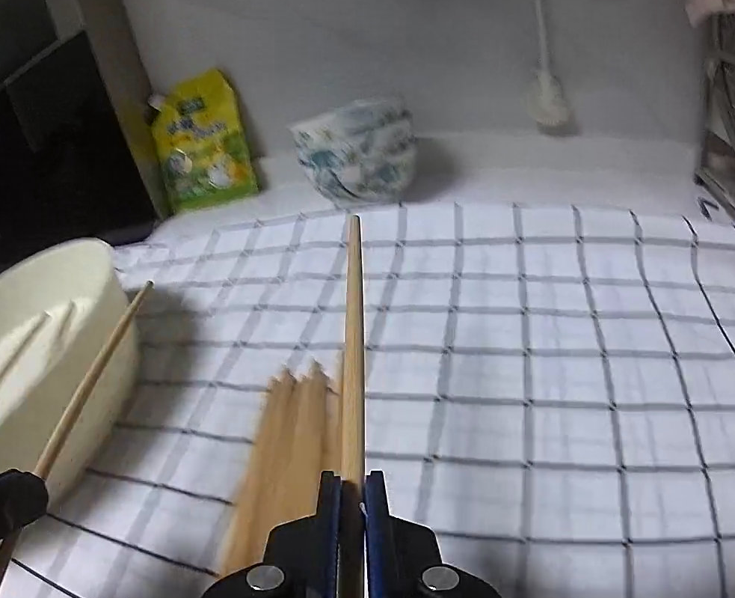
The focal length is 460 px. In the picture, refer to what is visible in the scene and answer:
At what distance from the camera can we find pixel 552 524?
169mm

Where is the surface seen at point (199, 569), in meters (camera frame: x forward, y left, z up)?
(0.175, 0.078, -0.122)

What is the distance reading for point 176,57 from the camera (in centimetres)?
50.3

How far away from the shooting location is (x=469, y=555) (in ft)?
0.541

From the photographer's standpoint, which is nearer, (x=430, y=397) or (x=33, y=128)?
(x=430, y=397)

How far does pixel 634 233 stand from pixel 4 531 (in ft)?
1.330

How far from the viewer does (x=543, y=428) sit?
0.696 feet

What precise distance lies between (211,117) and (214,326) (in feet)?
1.085

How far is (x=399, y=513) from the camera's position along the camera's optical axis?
0.188 metres

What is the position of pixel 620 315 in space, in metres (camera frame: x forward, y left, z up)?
(0.269, -0.165, -0.004)

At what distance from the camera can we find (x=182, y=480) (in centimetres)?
22.1

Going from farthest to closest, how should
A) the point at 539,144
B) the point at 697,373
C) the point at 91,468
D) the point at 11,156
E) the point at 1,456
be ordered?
the point at 11,156, the point at 539,144, the point at 91,468, the point at 697,373, the point at 1,456

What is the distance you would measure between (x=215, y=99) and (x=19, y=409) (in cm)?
46.0

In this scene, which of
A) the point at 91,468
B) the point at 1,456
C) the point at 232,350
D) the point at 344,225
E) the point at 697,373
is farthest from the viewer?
the point at 344,225

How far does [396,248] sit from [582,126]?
284 millimetres

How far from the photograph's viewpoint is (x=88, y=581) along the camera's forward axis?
17.1 centimetres

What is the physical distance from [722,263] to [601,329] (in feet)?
0.451

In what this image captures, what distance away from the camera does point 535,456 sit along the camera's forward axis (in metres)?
0.199

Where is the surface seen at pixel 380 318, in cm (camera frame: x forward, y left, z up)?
(30.7, -0.8, -1.3)

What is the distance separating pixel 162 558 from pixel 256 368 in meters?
0.135

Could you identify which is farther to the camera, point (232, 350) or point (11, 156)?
point (11, 156)

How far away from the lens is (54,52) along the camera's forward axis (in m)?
0.422

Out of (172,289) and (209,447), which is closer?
(209,447)
